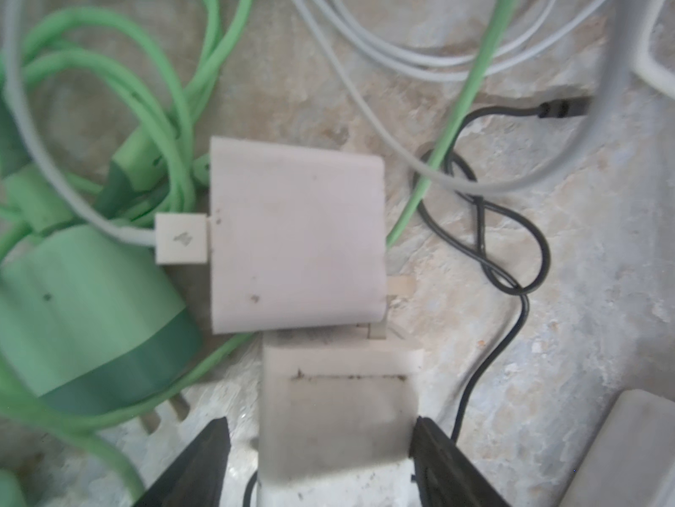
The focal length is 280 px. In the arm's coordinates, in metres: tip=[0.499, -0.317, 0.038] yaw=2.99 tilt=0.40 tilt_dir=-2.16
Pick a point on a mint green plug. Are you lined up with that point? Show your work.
Mint green plug: at (79, 308)
Going straight down, the gripper lands at: (319, 426)
Error right in the picture ~ -0.063 m
Error up in the picture ~ 0.043 m
Picture right, in the arm's axes = (cos(yaw), sin(yaw)) = (cos(2.99), sin(2.99)) = (-0.989, 0.151)
Picture up, in the arm's axes = (-sin(yaw), cos(yaw)) = (-0.151, -0.989)
Move = error right * picture right + error up * picture up = -0.063 * (-0.989, 0.151) + 0.043 * (-0.151, -0.989) = (0.056, -0.052) m
Goal = tip + move = (0.499, -0.317) + (0.056, -0.052) = (0.555, -0.369) m
Distance to move = sqrt(0.056**2 + (-0.052)**2) = 0.076 m
Lined up (within 0.02 m)? 0.076 >= 0.02, so no
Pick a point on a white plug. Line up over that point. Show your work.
White plug: at (338, 417)
Going straight down, the gripper lands at: (319, 426)
Error right in the picture ~ 0.002 m
Error up in the picture ~ 0.013 m
Picture right, in the arm's axes = (cos(yaw), sin(yaw)) = (cos(2.99), sin(2.99)) = (-0.989, 0.151)
Picture up, in the arm's axes = (-sin(yaw), cos(yaw)) = (-0.151, -0.989)
Move = error right * picture right + error up * picture up = 0.002 * (-0.989, 0.151) + 0.013 * (-0.151, -0.989) = (-0.004, -0.013) m
Goal = tip + move = (0.499, -0.317) + (-0.004, -0.013) = (0.495, -0.330) m
Distance to move = sqrt((-0.004)**2 + (-0.013)**2) = 0.014 m
Already lined up (within 0.02 m)? 0.014 < 0.02, so yes
